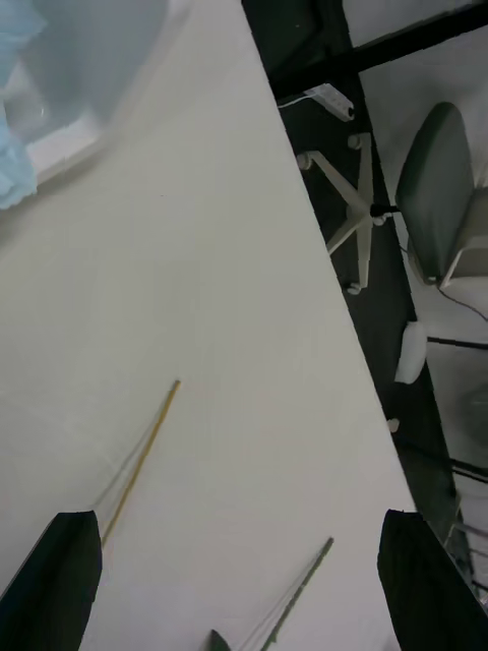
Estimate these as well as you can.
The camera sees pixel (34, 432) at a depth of 232 mm.
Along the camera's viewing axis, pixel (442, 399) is 2772 mm out.
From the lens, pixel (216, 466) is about 344 mm away.
